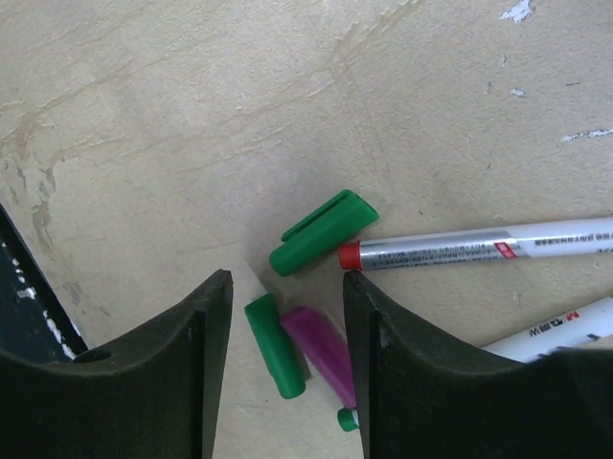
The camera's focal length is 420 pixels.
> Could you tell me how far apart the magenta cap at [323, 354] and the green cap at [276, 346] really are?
1.9cm
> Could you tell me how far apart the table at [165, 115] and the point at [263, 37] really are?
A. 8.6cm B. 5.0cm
B.
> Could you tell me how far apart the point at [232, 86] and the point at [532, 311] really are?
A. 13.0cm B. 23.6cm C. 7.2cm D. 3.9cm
A.
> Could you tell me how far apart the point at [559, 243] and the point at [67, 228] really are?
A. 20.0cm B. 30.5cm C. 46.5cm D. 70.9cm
A.
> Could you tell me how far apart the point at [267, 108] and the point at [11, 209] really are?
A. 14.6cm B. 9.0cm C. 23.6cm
A.
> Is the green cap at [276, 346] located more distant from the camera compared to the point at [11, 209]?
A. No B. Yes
A.
